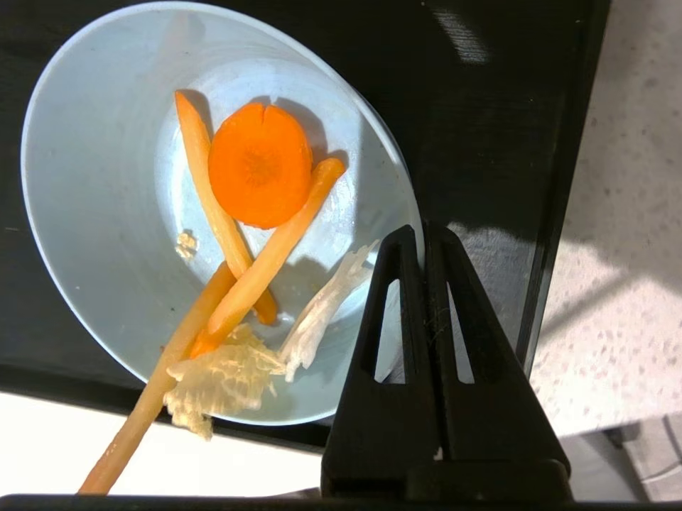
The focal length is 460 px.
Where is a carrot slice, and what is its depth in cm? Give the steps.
Pixel: (259, 165)
Edge pixels: (244, 223), (277, 107)
Size in pixels = sqrt((277 - 244)^2 + (223 - 107)^2) = 121 px
Actual size ≈ 3.9 cm
Depth = focal length * actual size / size in pixels = 460 * 3.9 / 121 = 14.8 cm
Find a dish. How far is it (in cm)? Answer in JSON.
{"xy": [104, 213], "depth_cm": 15.9}
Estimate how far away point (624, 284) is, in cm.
16.8
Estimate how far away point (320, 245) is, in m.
0.169
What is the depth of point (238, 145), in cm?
14.7
